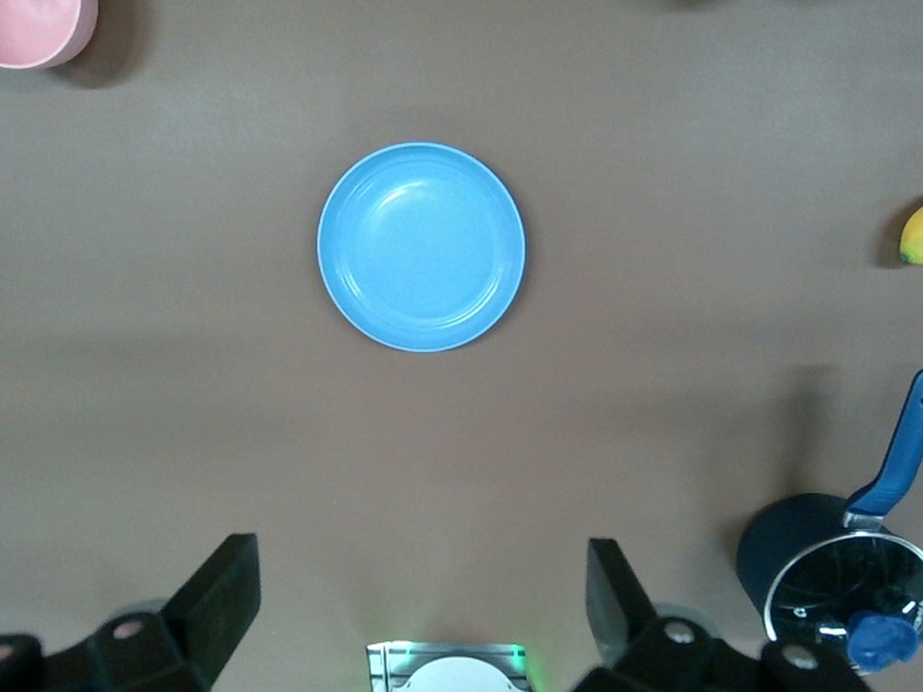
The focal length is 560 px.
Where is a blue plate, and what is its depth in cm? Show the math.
Location: (421, 238)
Edges: (421, 143), (421, 351)
Size in the image = 351 - 143 = 208 px
True size: about 19.7 cm
Depth = focal length * true size / size in the image = 560 * 19.7 / 208 = 53.0 cm
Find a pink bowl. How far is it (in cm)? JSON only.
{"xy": [43, 32], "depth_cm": 51.1}
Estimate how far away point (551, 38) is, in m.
0.50
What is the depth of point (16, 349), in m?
0.60
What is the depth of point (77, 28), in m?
0.48
